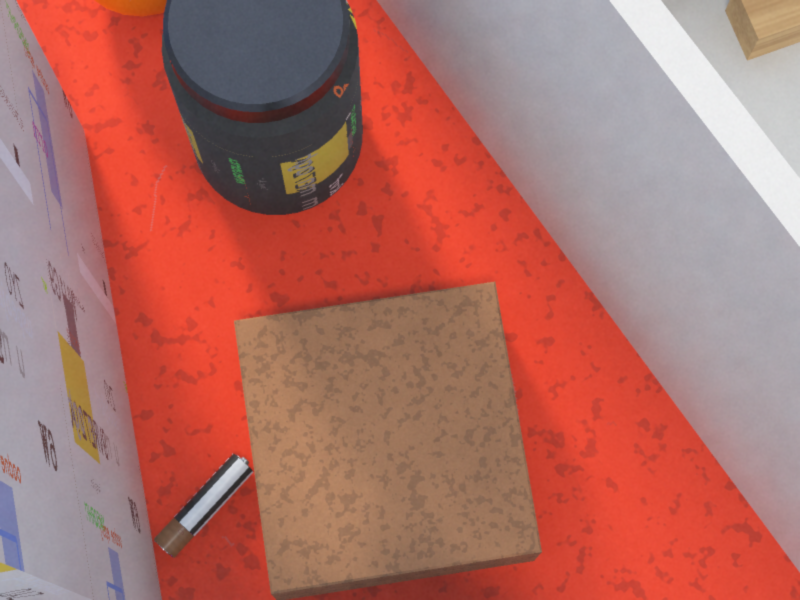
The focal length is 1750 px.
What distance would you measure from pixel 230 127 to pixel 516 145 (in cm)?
11.8

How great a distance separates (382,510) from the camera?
24.61 inches

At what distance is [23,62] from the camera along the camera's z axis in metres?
0.560

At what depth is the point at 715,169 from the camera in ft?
1.578

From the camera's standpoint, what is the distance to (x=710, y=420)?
64.2 centimetres

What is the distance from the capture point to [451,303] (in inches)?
25.32

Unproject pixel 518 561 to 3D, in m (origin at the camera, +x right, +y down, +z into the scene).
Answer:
(0.044, 0.097, 0.648)

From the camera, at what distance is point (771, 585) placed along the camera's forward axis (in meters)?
0.657

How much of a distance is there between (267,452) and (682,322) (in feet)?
0.509

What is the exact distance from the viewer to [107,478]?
569 millimetres

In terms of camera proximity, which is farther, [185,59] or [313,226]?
[313,226]

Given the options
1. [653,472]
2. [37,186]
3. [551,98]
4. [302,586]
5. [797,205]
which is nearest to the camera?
[797,205]

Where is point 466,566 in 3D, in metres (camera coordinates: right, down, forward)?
(0.024, 0.096, 0.633)

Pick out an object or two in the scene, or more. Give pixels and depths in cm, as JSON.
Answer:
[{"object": "battery", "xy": [203, 505], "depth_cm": 65.2}]

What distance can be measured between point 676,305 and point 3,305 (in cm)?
24.6

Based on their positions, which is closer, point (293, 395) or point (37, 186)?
point (37, 186)

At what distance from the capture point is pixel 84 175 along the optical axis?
668mm

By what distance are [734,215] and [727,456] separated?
0.183 m
